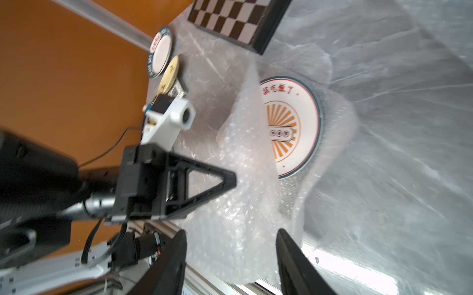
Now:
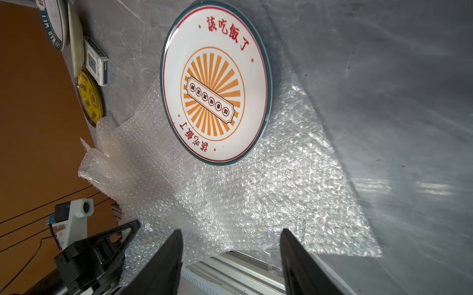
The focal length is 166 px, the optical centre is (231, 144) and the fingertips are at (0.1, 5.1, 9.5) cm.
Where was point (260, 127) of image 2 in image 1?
[307, 156]
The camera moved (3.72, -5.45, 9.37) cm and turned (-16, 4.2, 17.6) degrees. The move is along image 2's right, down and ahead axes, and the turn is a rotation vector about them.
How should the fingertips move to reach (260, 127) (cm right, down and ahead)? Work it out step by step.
In image 1: (307, 156)
Lens distortion: small, but non-square pixels can throw off triangulation
Estimated depth ≈ 19.2 cm
Right of the camera = (x - centre x) × depth / focal length = (260 - 231) × 19.2 / 166 = 3.4 cm
Down from the camera = (y - centre y) × depth / focal length = (127 - 144) × 19.2 / 166 = -2.0 cm
Offset = (right, down, depth) - fingertips = (3.4, -2.0, 19.2) - (0.1, 5.1, 9.5) = (3.3, -7.1, 9.7) cm
Would the fingertips close on that exact spot? no
